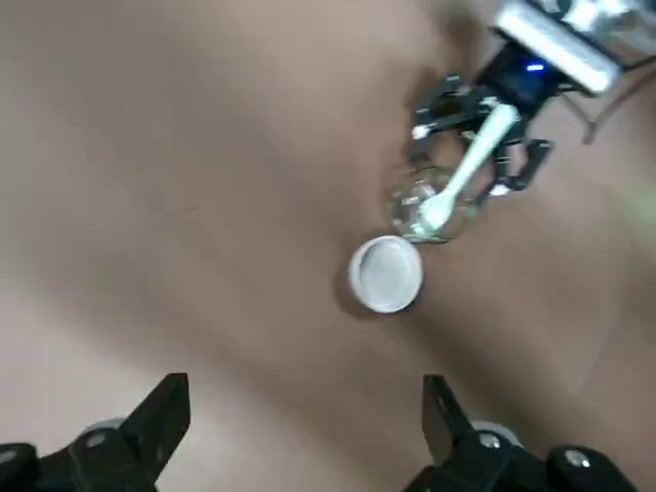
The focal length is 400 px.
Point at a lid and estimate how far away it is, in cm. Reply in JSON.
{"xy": [386, 273], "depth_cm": 44.5}
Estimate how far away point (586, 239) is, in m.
0.590
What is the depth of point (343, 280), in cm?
43.7
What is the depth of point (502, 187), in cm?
44.4
